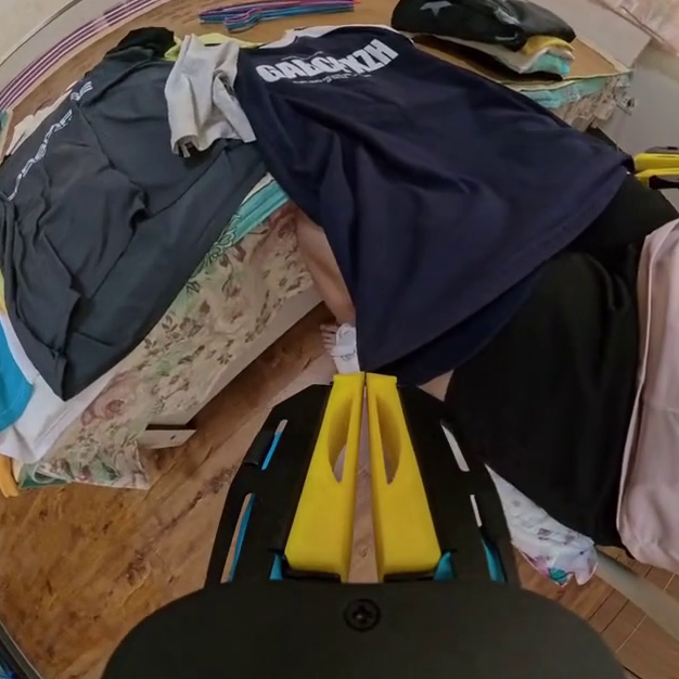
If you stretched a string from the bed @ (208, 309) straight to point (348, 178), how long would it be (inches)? about 10.3 inches
